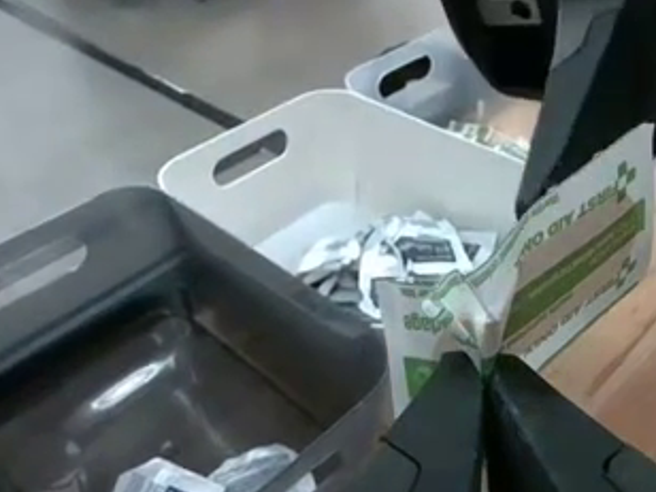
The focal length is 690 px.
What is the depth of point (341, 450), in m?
0.25
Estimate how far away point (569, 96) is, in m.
0.13
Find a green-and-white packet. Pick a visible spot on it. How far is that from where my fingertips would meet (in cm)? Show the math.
Where the fingertips would meet: pixel (490, 398), depth ≈ 11.0 cm
Green-and-white packet: pixel (514, 307), depth ≈ 10.9 cm
Forward = object depth − fingertip depth = 10.9 − 11.0 = -0.1 cm
Right of the fingertips ≈ 0.4 cm
Down from the fingertips ≈ -1.4 cm
Distance = √(forward² + right² + down²) = √((-0.1)² + 0.4² + (-1.4)²) = 1.5 cm
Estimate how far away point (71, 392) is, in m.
0.35
